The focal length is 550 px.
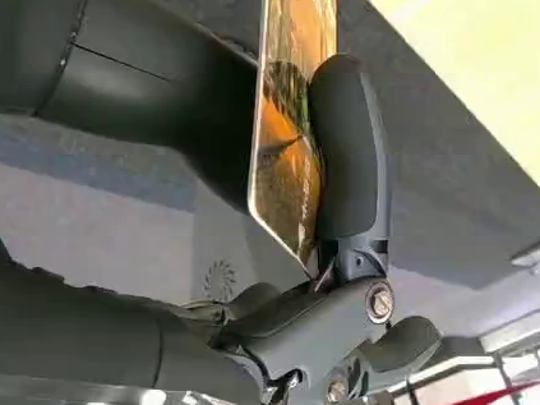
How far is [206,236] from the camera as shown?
1196mm

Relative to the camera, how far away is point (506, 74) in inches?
14.25

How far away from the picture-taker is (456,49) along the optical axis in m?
0.329

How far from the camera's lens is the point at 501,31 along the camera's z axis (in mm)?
326

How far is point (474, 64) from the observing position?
1.133 ft

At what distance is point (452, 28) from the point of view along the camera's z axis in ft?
1.035

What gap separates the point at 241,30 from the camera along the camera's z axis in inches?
49.73

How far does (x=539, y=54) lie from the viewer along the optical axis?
0.353 meters
